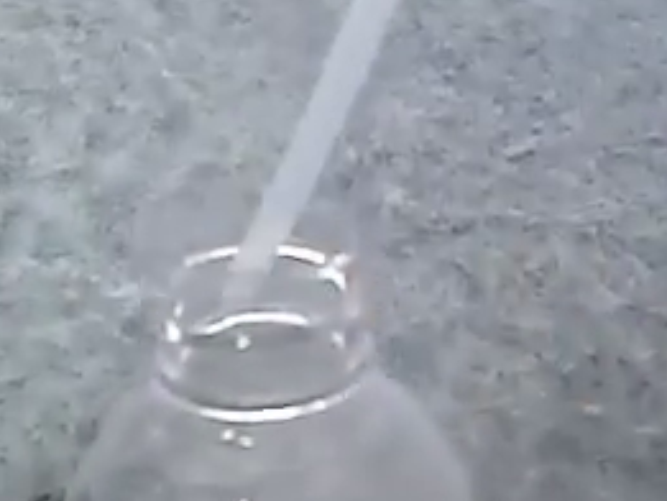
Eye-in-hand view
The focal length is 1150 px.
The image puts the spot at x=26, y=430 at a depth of 10.1 in.
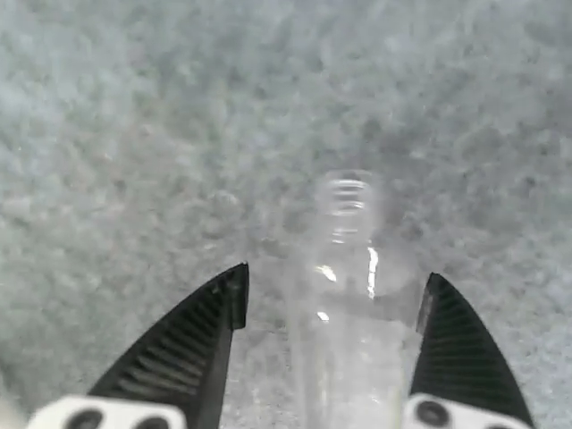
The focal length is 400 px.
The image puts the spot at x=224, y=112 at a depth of 5.1 in.
